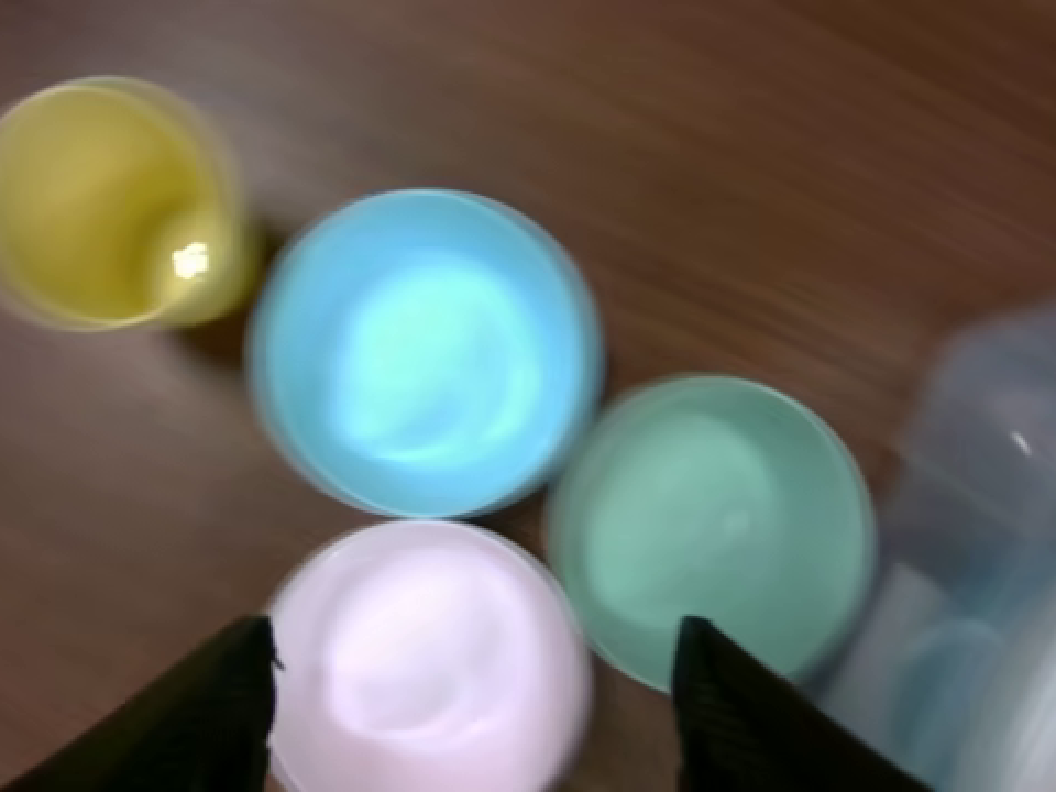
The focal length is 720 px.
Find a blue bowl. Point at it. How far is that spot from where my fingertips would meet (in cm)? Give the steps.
Where the fingertips would meet: pixel (471, 650), depth ~ 9.5 cm
Blue bowl: pixel (425, 350), depth ~ 30.5 cm
Forward = object depth - fingertip depth = 30.5 - 9.5 = 21.0 cm
Right of the fingertips ~ -2.1 cm
Down from the fingertips ~ -5.3 cm
Straight-line distance = sqrt(forward**2 + right**2 + down**2) = sqrt(21.0**2 + (-2.1)**2 + (-5.3)**2) = 21.8 cm
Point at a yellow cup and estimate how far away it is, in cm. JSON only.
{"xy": [93, 203], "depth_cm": 25.7}
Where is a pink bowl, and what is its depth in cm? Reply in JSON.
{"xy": [430, 658], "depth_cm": 30.4}
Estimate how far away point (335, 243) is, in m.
0.272
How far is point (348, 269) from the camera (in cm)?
29.6
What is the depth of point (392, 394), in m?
0.304
